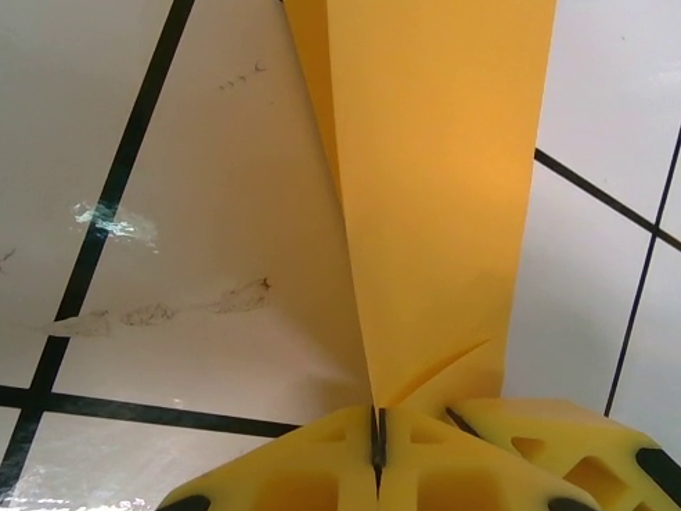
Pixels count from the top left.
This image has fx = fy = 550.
**Question:** From where the camera is, is the surface at (x=176, y=99) the more distant one compared to the surface at (x=656, y=168)?
**Answer:** Nope

**Question:** Which one is more distant from the lens: the surface at (x=454, y=74) or the surface at (x=511, y=209)?
**Answer:** The surface at (x=511, y=209)

**Question:** Camera-to-surface at (x=601, y=290) range?
**Answer:** 205 millimetres

**Question:** Please give distance of the surface at (x=176, y=99) from the surface at (x=238, y=335).
**Answer:** 55 millimetres

